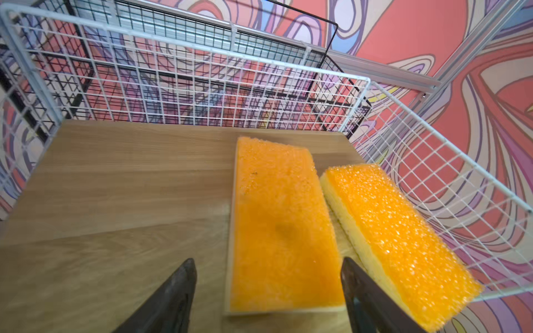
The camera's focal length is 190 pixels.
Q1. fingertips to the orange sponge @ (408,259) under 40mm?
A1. No.

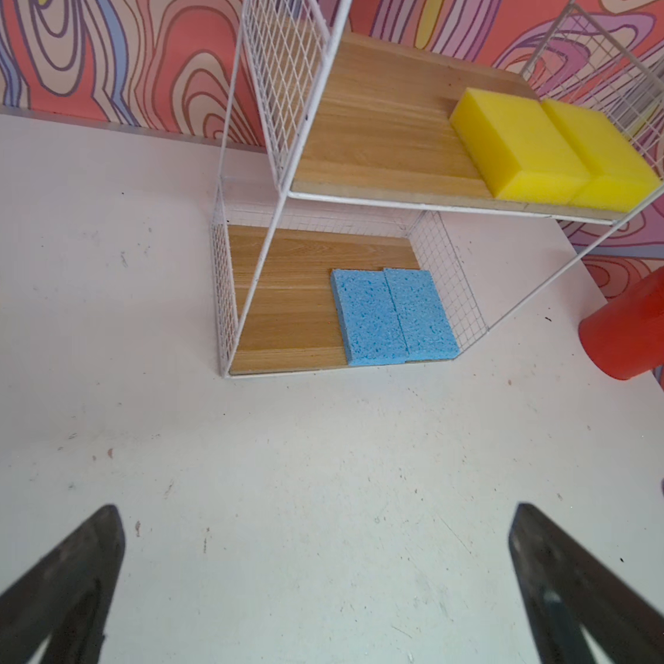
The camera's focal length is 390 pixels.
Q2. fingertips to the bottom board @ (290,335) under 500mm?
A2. Yes.

